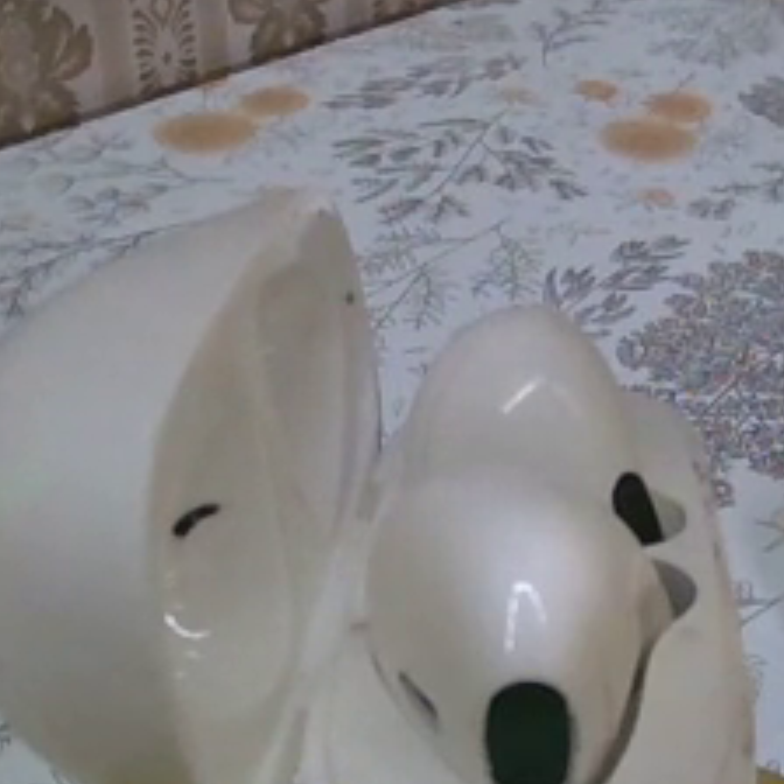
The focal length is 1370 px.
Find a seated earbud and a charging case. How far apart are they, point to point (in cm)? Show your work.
Seated earbud: pixel (512, 603), depth ≈ 6.0 cm
Charging case: pixel (155, 481), depth ≈ 5.5 cm
Difference in the image plane ≈ 1.5 cm
Depth difference = 6.0 − 5.5 = 0.5 cm
Straight-line distance = √(difference in the image plane² + depth difference²) = √(1.5² + 0.5²) = 1.6 cm
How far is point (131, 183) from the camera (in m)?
0.513
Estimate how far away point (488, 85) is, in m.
0.612
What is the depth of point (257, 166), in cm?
53.3
